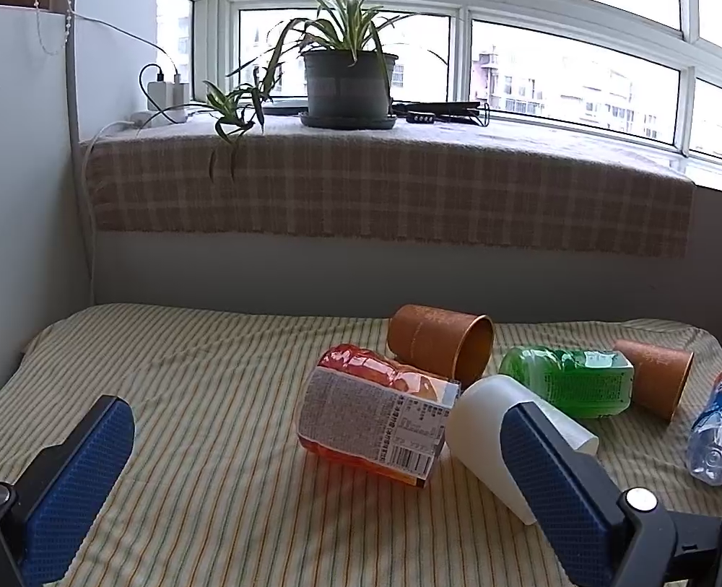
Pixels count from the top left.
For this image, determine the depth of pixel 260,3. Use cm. 105.7cm
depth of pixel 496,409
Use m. 0.283m
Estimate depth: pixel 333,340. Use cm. 46.6cm
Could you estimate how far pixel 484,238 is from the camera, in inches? 22.9in
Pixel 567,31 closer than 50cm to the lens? no
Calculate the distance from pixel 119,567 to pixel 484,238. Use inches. 21.5in
